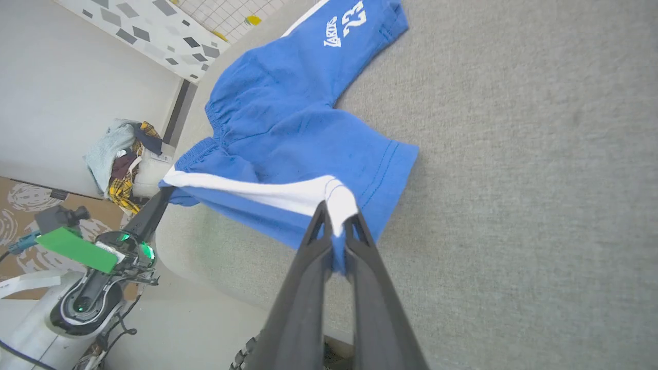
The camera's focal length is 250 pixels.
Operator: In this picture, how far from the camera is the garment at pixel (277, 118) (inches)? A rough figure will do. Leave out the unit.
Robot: 11
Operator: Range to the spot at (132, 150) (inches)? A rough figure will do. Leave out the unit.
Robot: 52
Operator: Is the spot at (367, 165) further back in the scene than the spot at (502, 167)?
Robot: yes
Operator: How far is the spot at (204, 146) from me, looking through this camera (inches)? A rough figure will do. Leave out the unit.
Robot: 13
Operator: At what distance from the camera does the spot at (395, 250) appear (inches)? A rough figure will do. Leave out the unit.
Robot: 7
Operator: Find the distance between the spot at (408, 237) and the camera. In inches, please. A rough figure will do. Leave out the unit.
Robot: 7
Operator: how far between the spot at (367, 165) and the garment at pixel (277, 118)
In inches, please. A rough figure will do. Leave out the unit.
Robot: 6
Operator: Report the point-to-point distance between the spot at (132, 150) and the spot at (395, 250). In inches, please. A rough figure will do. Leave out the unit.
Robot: 62
